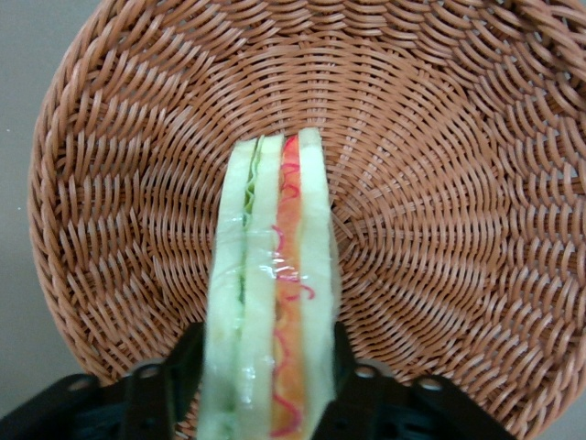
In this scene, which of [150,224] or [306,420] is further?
[150,224]

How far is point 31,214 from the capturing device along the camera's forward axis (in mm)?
180

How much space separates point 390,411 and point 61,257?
0.179 m

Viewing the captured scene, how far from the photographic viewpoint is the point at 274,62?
19.1cm

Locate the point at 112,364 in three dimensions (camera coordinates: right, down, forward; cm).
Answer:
(-10.5, 8.0, 20.3)

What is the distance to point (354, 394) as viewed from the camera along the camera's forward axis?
10.2 cm

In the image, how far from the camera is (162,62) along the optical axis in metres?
0.180

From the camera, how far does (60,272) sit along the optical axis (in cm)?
18.8

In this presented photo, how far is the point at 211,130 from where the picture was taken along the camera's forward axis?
0.201m

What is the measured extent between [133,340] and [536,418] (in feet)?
0.739

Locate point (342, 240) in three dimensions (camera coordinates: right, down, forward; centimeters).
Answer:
(2.8, 0.9, 21.1)

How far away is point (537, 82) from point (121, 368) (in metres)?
0.260

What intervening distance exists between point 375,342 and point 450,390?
4.91 inches

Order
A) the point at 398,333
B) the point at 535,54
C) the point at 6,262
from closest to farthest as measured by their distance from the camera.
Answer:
the point at 535,54 < the point at 398,333 < the point at 6,262

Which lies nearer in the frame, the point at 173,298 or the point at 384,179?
the point at 384,179

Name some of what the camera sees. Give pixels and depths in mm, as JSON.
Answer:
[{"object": "triangular pale-bread sandwich", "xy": [273, 303], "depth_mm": 136}]

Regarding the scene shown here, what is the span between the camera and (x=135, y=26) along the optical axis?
16.0 centimetres

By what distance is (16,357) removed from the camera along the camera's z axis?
0.262 m
